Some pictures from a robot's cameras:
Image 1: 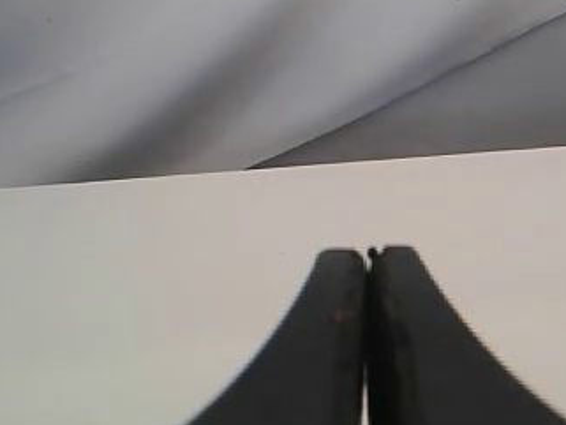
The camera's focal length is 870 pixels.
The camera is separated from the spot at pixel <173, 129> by 94 centimeters.
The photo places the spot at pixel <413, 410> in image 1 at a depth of 8 centimeters.
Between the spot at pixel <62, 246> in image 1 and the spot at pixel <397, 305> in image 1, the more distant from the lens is the spot at pixel <62, 246> in image 1.
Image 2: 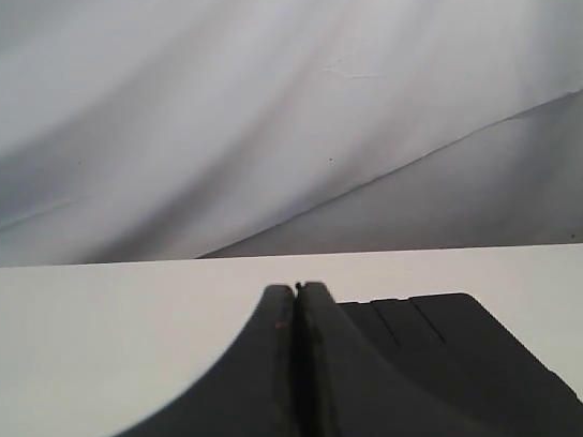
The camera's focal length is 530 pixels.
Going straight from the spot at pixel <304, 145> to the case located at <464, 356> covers 57 centimeters.
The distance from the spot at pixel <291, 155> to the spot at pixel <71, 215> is 38 centimeters.
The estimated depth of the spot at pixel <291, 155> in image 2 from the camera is 93 centimeters.
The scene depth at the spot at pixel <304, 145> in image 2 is 93 centimeters.
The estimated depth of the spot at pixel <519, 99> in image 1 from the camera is 97 centimeters.
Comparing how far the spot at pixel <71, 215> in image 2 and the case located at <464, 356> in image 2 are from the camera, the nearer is the case located at <464, 356> in image 2.
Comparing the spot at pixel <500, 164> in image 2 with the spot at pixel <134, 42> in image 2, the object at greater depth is the spot at pixel <500, 164> in image 2.
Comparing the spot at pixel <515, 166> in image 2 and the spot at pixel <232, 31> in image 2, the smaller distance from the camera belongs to the spot at pixel <232, 31> in image 2.
